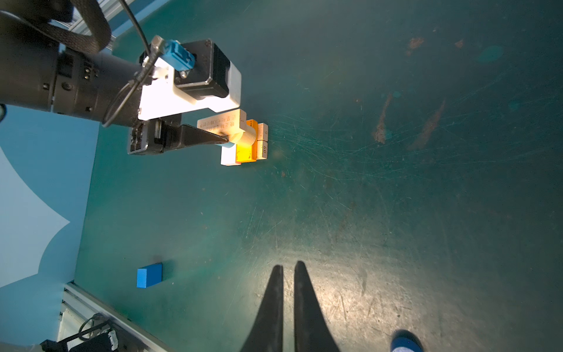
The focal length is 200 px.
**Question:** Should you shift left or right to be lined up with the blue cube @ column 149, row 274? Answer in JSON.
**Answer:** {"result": "left"}

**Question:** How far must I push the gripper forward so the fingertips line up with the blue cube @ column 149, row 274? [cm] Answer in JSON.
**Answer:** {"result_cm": 17.5}

